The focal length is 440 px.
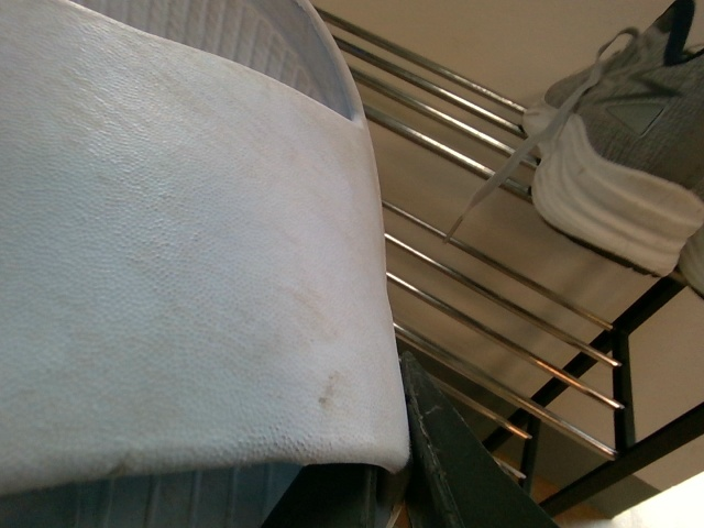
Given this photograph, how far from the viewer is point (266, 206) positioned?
6.5 centimetres

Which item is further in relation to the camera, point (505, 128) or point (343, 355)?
point (505, 128)

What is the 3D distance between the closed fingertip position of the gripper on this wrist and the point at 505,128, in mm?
329

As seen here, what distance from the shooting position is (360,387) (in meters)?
0.066

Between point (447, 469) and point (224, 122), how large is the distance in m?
0.061

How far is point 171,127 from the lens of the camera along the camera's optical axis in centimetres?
6.1

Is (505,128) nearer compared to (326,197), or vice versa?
(326,197)

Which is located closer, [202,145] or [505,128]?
[202,145]

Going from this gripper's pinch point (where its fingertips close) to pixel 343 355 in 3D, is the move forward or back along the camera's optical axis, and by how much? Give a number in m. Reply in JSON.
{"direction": "back", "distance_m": 0.035}

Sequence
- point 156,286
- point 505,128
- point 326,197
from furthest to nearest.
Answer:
point 505,128
point 326,197
point 156,286

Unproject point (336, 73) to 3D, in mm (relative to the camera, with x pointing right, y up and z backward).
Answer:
(-4, 48, -107)

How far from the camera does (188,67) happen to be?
66 mm

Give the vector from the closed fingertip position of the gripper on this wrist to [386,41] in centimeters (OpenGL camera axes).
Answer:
(2.4, 23.3, -30.1)

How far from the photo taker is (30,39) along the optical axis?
58 mm

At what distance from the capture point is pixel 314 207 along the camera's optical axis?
71mm

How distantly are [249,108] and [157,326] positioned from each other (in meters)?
0.037

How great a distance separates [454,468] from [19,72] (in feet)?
0.265

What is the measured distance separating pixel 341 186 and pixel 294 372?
37 mm

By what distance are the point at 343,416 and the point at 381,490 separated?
0.015 m

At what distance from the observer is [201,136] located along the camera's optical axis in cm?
6.3

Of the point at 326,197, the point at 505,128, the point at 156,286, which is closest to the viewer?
the point at 156,286

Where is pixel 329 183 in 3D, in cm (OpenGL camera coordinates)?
(-0.4, 1.5, -7.8)

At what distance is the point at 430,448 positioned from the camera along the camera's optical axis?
0.220 feet

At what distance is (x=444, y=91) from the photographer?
39.6 centimetres

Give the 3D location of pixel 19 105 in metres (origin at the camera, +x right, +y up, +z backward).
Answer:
(-0.043, 0.021, -0.056)

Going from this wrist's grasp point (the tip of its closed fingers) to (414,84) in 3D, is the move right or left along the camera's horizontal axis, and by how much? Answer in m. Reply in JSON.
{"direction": "right", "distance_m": 0.050}
